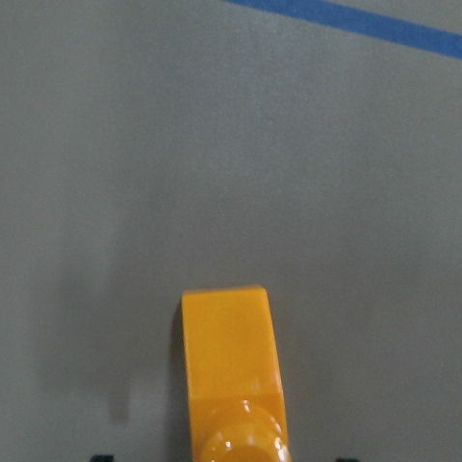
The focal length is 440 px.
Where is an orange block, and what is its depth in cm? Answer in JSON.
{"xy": [236, 397], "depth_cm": 14.3}
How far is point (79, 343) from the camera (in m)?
0.18
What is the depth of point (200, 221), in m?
0.18
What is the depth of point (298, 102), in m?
0.18
